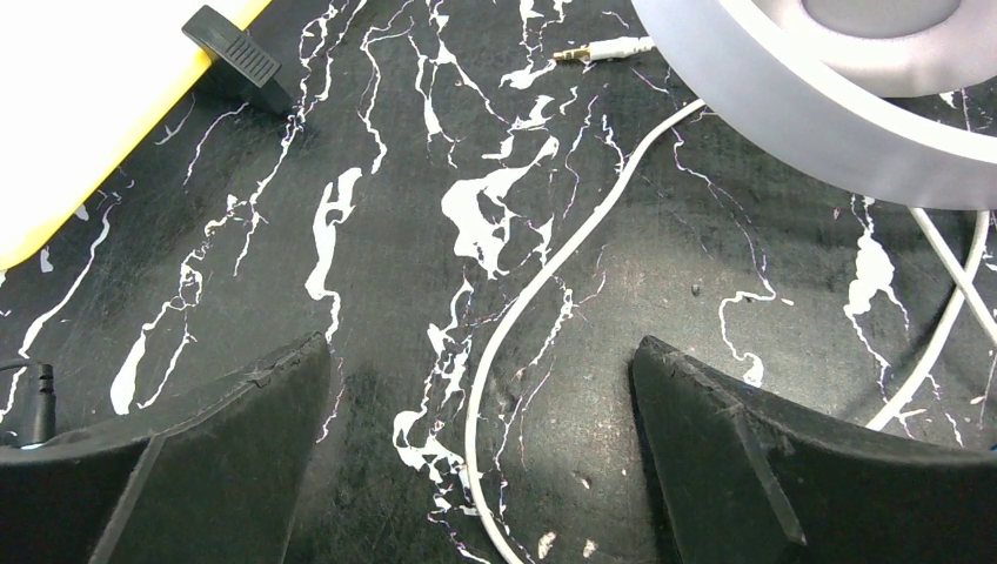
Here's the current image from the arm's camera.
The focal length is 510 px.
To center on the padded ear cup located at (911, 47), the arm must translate right.
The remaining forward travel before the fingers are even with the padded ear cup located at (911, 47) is 6.6 cm.
